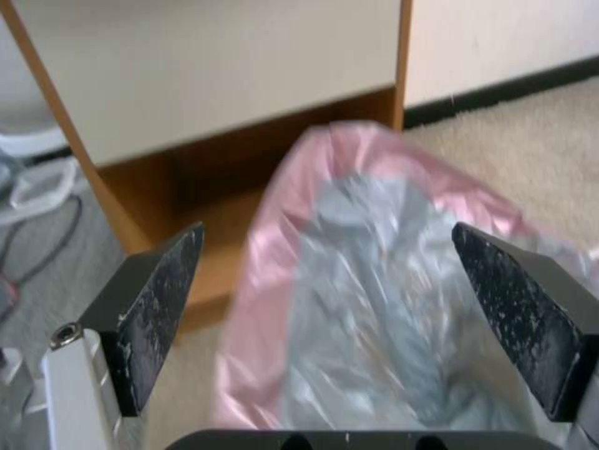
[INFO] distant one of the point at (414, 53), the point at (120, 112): the point at (414, 53)
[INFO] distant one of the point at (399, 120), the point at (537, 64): the point at (537, 64)
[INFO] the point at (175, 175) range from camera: 0.659 m
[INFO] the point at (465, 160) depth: 0.753 m
